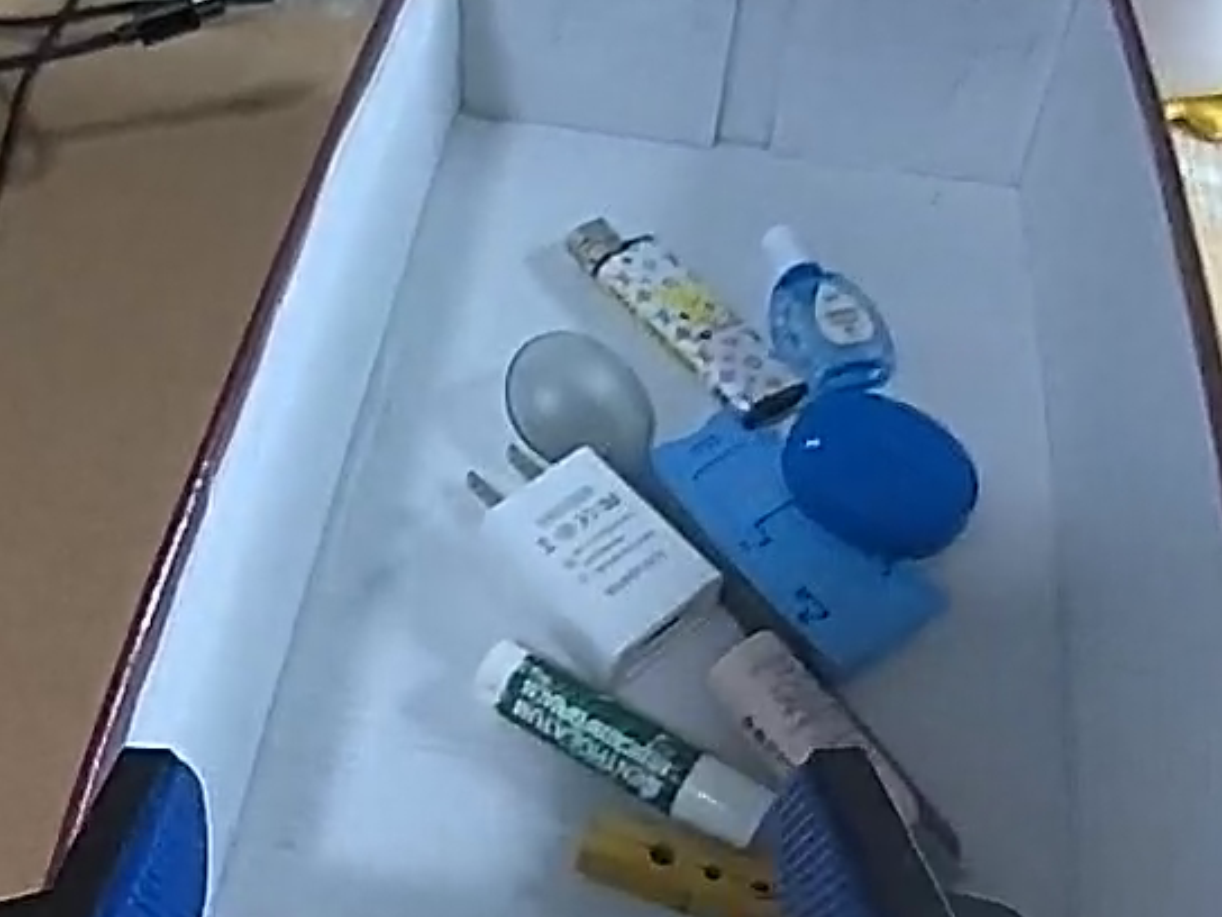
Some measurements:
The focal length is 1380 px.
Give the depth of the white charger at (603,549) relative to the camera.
31.2 centimeters from the camera.
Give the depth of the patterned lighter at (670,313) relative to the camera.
37.0 centimeters from the camera.
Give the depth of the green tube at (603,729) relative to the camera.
29.3 centimeters from the camera.
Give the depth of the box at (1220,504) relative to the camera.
22.9 centimeters from the camera.
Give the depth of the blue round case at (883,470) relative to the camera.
33.6 centimeters from the camera.
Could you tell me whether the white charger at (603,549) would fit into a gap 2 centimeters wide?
no
